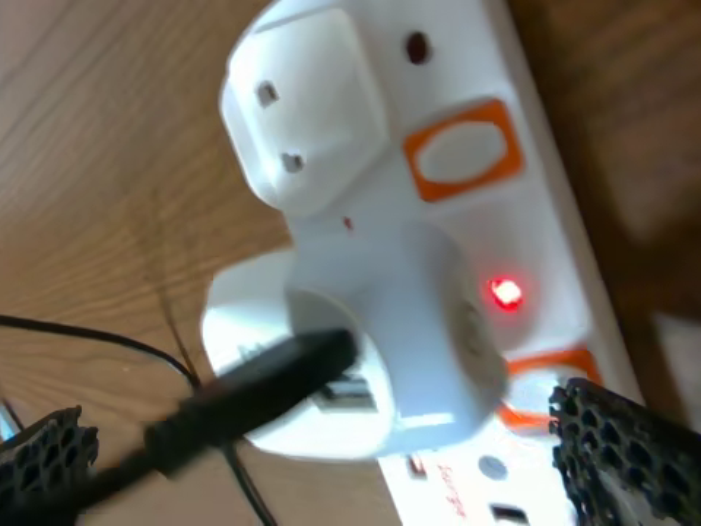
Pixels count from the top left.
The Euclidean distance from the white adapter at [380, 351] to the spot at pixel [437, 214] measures 3.8 centimetres.
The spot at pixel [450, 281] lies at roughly 8.5 centimetres from the camera.
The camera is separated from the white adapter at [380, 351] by 8.3 centimetres.
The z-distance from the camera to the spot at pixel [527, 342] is 10.5 centimetres.
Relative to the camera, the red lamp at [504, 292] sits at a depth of 10.4 centimetres.
